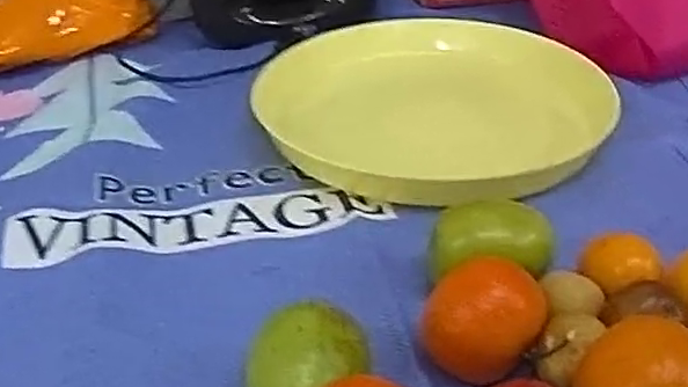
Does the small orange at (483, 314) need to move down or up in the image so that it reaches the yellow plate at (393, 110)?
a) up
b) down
a

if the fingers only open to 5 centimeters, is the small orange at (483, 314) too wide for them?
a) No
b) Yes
a

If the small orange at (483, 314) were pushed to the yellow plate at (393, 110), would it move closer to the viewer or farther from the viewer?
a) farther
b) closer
a

